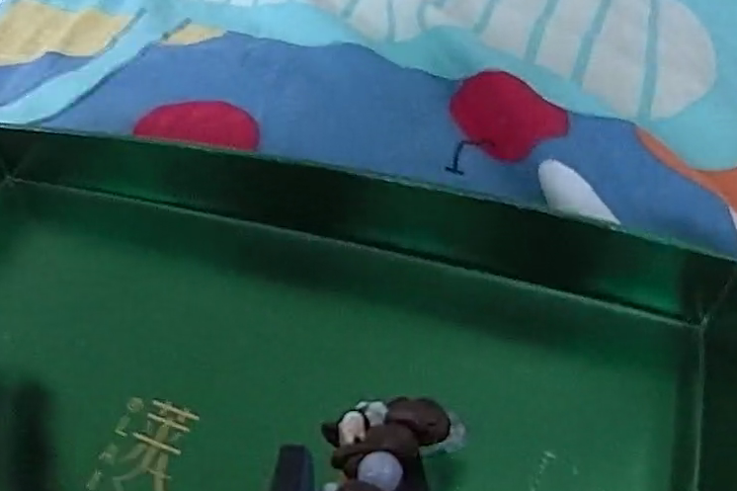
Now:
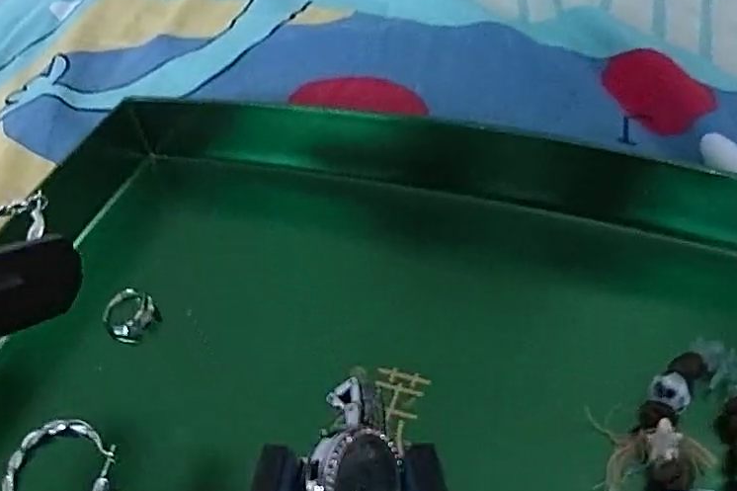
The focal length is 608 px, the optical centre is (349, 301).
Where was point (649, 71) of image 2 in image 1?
[498, 94]
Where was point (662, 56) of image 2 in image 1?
[515, 78]
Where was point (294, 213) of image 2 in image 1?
[114, 242]
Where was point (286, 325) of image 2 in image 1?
[84, 354]
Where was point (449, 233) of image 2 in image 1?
[249, 266]
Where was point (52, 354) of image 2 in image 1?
out of view
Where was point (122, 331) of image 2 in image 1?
out of view
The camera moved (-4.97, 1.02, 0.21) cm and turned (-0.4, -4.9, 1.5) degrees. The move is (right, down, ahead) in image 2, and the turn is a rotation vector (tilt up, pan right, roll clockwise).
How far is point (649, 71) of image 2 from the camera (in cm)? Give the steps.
Match in image 1: (498, 94)
Lens distortion: too large to triangulate
Estimated depth ≈ 21.9 cm
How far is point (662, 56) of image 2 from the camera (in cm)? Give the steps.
Match in image 1: (515, 78)
Lens distortion: too large to triangulate
Estimated depth ≈ 21.6 cm
